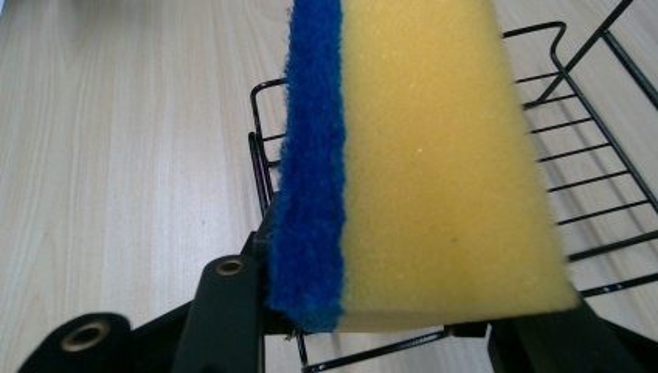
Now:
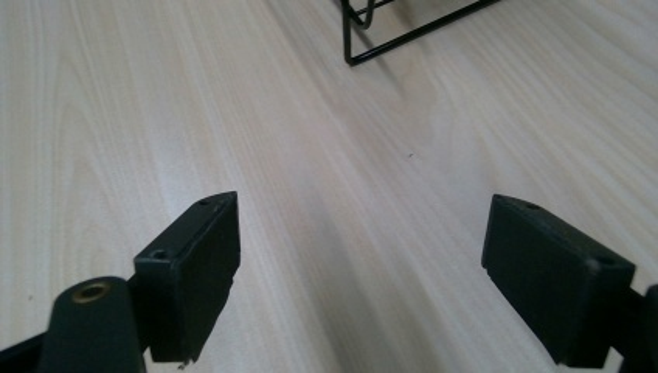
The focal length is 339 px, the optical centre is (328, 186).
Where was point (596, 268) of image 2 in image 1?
on the gripper
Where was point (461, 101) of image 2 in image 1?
out of view
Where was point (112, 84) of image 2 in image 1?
[82, 283]
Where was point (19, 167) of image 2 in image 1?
out of view
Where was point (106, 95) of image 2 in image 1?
[73, 295]
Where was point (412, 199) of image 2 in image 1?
out of view
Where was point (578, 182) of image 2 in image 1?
out of view
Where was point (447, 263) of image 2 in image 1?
out of view
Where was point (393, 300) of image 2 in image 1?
out of view
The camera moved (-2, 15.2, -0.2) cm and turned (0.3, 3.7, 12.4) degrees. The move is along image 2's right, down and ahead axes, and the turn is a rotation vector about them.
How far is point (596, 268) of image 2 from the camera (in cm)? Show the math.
In image 1: it moves with the camera, so can't triangulate
Depth ≈ 6.2 cm
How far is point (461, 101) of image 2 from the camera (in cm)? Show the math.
In image 1: out of view, so can't triangulate
Depth ≈ 17.5 cm
